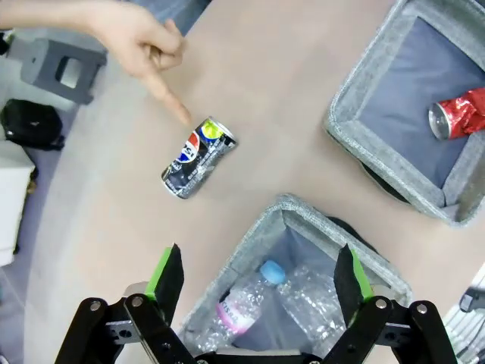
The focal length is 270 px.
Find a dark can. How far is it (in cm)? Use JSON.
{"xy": [198, 157], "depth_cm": 36.3}
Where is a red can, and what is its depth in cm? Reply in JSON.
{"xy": [458, 114], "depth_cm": 29.5}
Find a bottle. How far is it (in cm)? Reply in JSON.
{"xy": [245, 308], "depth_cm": 37.1}
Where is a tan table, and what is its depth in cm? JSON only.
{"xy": [98, 251], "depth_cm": 44.1}
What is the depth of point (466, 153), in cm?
32.1
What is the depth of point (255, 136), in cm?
39.1
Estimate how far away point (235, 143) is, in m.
0.40
